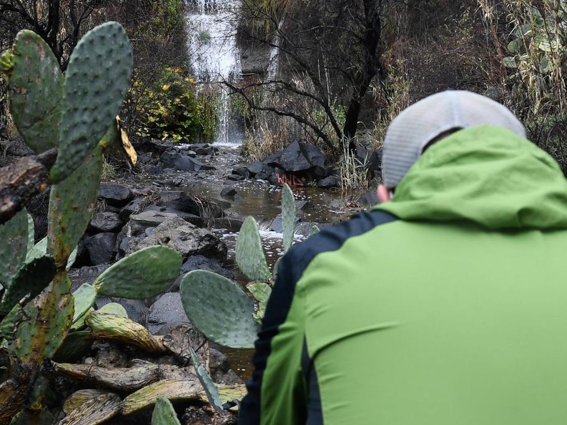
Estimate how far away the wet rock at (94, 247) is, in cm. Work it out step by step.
Endpoints: (77, 249), (118, 249)
Real span ≈ 32.8 cm
Span in pixels = 118 - 77 = 41 px
Focal length ≈ 770 px
Distance from the camera = focal length × real span / span in pixels = 770 × 32.8 / 41 = 616.0 cm
